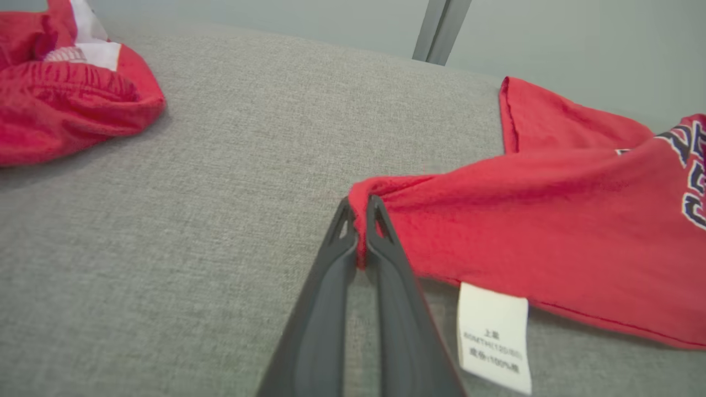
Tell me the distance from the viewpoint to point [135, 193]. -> 12.6 centimeters
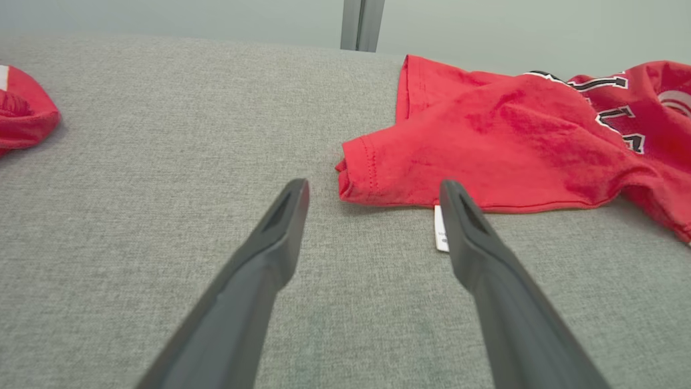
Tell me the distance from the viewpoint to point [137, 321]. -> 14.3 centimeters
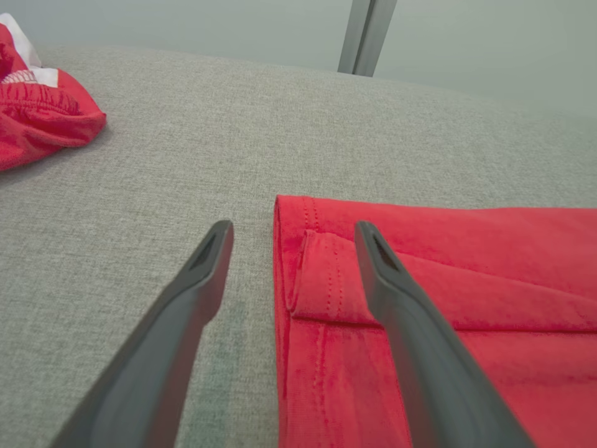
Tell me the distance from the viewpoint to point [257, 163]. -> 19.4 centimeters
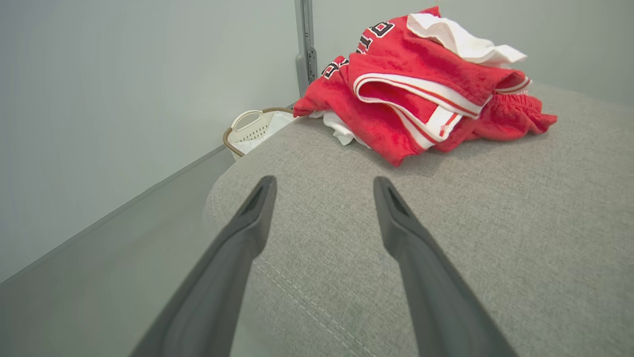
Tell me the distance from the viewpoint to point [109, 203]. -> 56.9 centimeters
